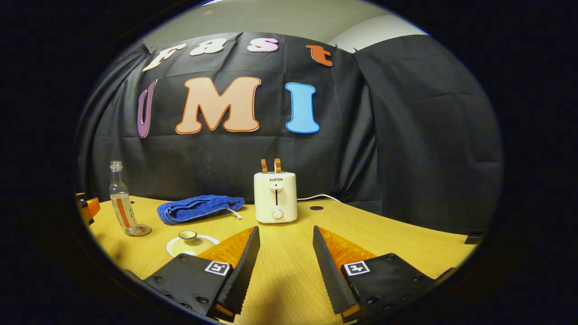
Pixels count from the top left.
- more remote of pixel (x=204, y=167) and pixel (x=336, y=71): pixel (x=336, y=71)
- pixel (x=221, y=179) depth value (millimeters): 591
- pixel (x=276, y=77) distance from viewpoint (millimeters): 625
- pixel (x=168, y=124) depth from viewpoint (millimeters): 477
- line length pixel (x=241, y=130) to pixel (x=168, y=124) (millimeters): 376
